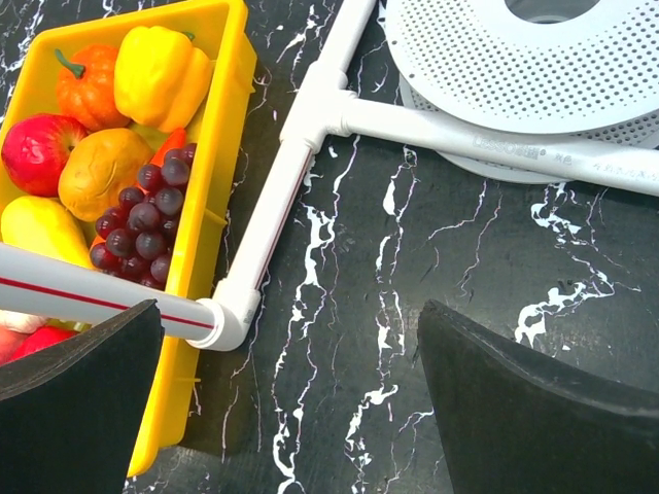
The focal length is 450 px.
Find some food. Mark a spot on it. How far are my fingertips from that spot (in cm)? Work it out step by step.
Where the fingertips would meet: at (270, 304), depth ≈ 14.9 cm
Food: at (43, 138), depth ≈ 39.0 cm
Forward = object depth - fingertip depth = 39.0 - 14.9 = 24.1 cm
Right of the fingertips ≈ -21.3 cm
Down from the fingertips ≈ -11.7 cm
Total distance = √(forward² + right² + down²) = √(24.1² + (-21.3)² + (-11.7)²) = 34.2 cm
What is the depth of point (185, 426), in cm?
34.1
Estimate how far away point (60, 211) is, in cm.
39.7
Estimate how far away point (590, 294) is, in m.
0.27
